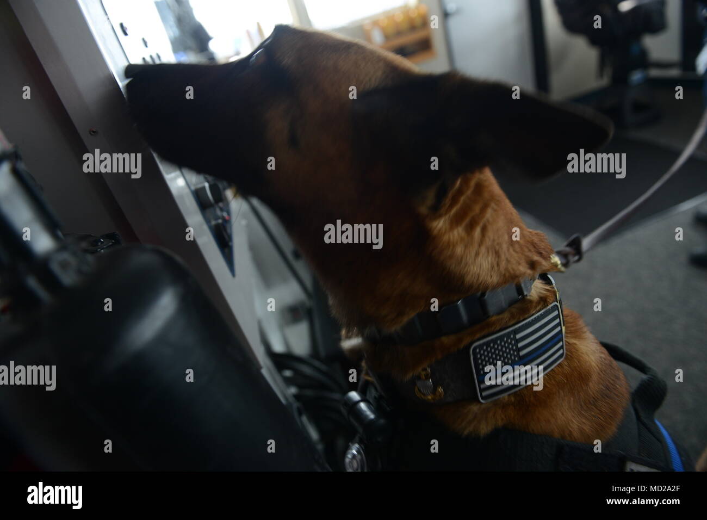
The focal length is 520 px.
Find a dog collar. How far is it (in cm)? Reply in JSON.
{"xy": [491, 361], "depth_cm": 33.0}
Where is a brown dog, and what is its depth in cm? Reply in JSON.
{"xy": [396, 196], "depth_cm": 34.3}
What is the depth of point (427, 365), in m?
0.34
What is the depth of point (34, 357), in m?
0.16
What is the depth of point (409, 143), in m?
0.33
